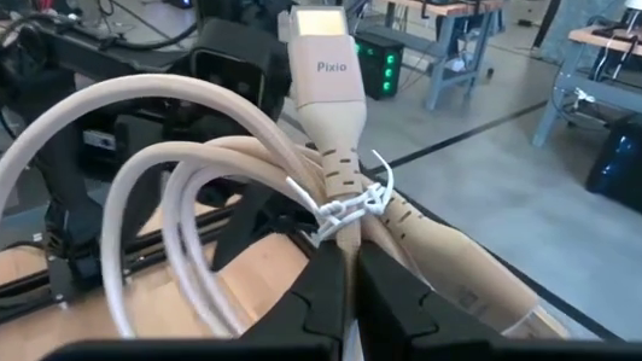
more distant: pixel (596, 80) or pixel (311, 180)	pixel (596, 80)
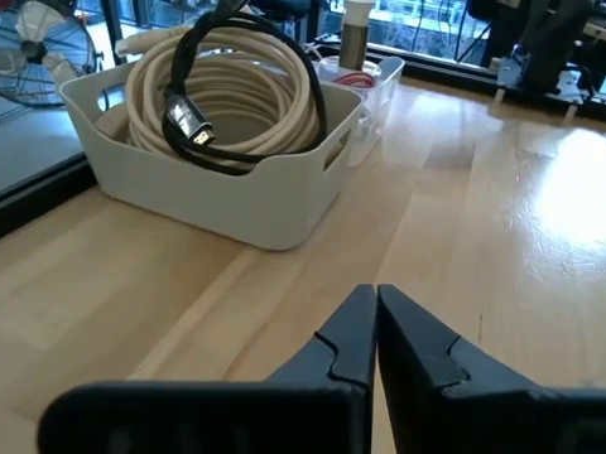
more distant: pixel (34, 61) or pixel (316, 204)	pixel (34, 61)
